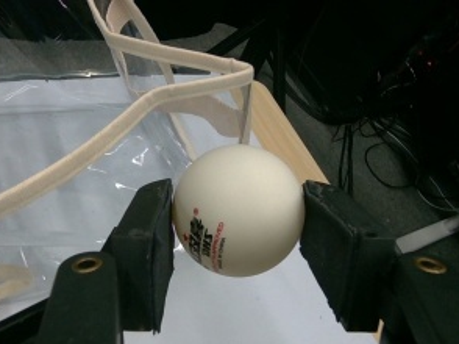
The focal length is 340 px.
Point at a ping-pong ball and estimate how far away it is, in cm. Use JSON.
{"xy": [236, 207], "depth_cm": 8.4}
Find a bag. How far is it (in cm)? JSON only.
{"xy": [24, 152], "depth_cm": 34.9}
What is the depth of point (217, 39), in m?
1.659
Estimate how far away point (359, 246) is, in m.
0.070
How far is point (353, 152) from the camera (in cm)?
156.3
